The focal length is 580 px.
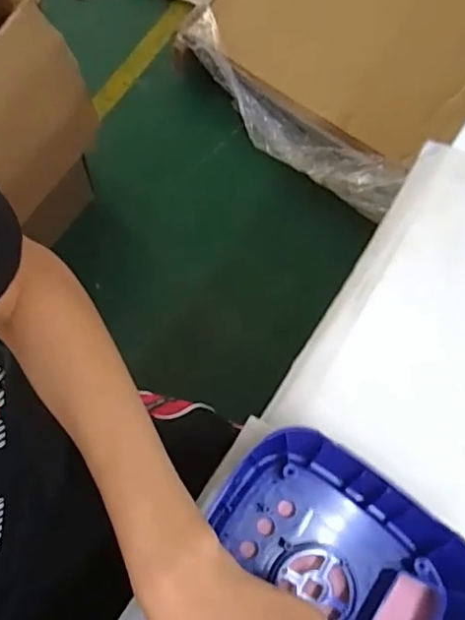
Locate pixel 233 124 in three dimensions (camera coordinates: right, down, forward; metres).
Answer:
(-0.006, -0.402, 1.374)

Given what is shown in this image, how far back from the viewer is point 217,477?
377 mm

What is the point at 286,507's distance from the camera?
0.376 metres

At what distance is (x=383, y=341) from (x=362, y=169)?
834 mm

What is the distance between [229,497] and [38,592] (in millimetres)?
225

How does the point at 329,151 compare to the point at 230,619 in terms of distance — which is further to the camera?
the point at 329,151

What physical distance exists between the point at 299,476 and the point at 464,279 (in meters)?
0.198

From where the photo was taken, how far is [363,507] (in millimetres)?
378

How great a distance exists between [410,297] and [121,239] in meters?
0.744

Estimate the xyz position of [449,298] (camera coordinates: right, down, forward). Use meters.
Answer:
(0.159, -0.004, 0.453)

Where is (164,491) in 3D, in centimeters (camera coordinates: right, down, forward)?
(-3.8, 10.0, 30.2)

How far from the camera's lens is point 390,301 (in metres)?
0.442

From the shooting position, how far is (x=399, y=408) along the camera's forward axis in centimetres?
43.1

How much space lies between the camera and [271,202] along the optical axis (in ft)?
4.397

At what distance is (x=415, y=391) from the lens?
1.434 feet

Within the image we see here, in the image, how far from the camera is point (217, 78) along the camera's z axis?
4.222 ft

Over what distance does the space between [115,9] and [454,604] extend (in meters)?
1.488

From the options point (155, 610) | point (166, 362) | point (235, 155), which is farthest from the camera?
point (235, 155)

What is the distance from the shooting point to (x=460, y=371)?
0.446m

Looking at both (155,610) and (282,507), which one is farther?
(282,507)

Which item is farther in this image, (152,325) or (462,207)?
(152,325)

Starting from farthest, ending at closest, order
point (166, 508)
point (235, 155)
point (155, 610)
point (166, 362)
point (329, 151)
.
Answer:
point (235, 155) → point (329, 151) → point (166, 362) → point (166, 508) → point (155, 610)

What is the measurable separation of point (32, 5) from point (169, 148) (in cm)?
60.9
